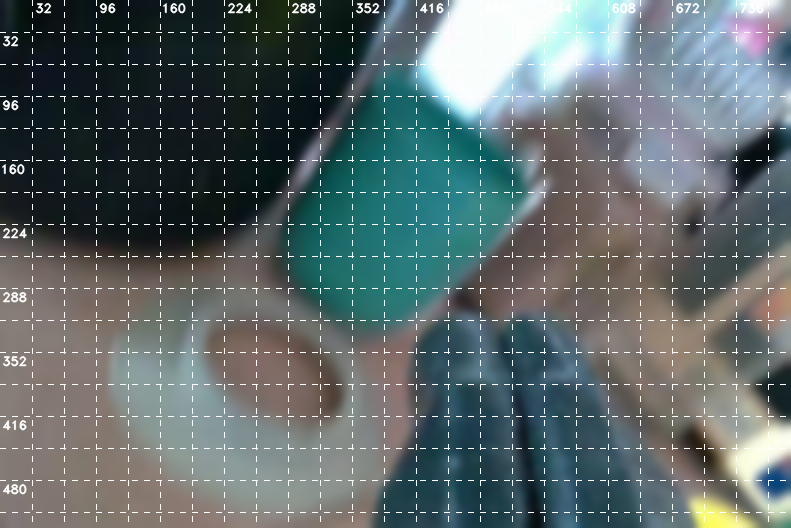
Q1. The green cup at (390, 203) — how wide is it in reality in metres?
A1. 0.076 meters

